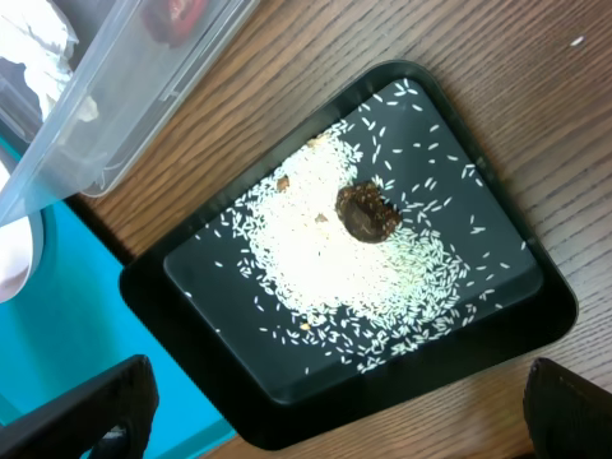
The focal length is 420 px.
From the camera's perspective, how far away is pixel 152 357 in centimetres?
39.6

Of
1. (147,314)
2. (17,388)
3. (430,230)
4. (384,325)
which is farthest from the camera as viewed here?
(17,388)

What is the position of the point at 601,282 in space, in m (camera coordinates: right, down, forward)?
(0.188, 0.034, 0.247)

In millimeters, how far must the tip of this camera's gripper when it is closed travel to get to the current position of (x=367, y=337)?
227

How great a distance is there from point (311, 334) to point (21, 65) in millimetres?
298

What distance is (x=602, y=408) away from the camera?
0.065 m

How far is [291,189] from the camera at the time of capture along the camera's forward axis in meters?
0.287

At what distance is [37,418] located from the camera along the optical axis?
2.67 inches

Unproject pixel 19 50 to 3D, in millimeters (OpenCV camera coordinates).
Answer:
(-177, -111, 268)

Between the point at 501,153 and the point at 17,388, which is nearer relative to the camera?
the point at 501,153

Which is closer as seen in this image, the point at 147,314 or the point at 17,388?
the point at 147,314

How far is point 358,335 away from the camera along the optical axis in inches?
12.38

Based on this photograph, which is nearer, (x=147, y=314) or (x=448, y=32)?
(x=448, y=32)

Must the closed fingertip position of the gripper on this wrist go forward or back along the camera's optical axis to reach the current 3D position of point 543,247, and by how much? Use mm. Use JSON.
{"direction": "forward", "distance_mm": 138}

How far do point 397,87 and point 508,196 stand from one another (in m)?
0.094

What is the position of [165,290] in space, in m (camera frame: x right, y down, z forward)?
(-0.114, 0.050, 0.348)

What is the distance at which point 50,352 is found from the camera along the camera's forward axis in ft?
1.446

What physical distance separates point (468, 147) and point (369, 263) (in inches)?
4.00

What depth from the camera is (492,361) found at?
254mm

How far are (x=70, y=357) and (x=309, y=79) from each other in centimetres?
36.9

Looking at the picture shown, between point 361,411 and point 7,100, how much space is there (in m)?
0.360

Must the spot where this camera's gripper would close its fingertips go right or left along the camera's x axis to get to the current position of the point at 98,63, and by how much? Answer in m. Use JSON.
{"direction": "left", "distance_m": 0.098}

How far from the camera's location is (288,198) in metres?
0.290

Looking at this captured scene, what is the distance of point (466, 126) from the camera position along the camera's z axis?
0.232 m

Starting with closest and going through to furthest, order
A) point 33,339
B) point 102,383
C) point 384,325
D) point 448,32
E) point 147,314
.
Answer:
point 102,383 < point 448,32 < point 384,325 < point 147,314 < point 33,339

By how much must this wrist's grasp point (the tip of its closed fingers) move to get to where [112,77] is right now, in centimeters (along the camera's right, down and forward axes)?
(-10.3, -11.1, 11.8)

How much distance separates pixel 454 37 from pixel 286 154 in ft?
0.411
